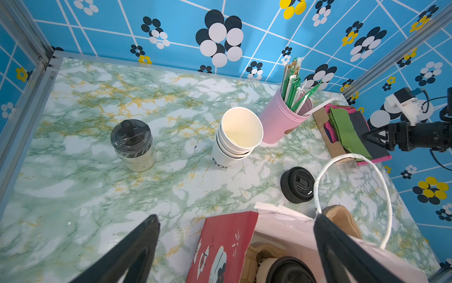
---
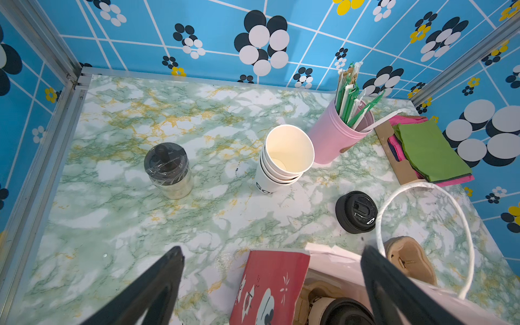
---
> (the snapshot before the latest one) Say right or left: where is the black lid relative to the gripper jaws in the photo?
left
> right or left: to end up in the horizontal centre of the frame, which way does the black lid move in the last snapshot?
left
